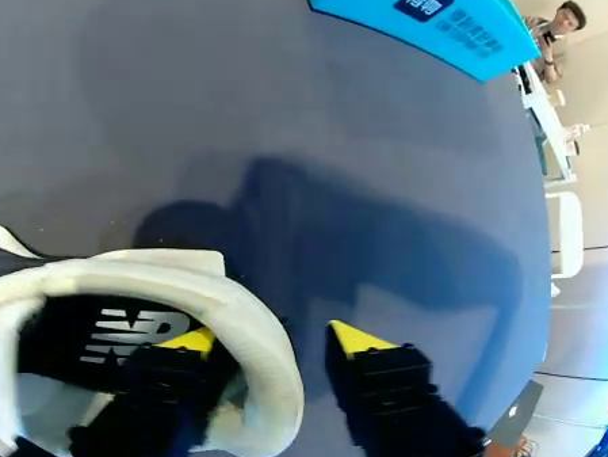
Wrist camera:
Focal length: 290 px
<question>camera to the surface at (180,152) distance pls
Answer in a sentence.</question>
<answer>Judging by eye, the surface at (180,152) is 16.8 centimetres from the camera.</answer>
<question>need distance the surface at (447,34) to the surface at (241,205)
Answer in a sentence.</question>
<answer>The direct distance between the surface at (447,34) and the surface at (241,205) works out to 33.4 centimetres.</answer>
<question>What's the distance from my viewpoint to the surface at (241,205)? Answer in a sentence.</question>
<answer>The surface at (241,205) sits 18.5 centimetres from the camera.</answer>
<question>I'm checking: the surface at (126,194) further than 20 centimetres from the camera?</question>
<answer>no</answer>
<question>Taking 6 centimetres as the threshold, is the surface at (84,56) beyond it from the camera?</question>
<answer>yes</answer>
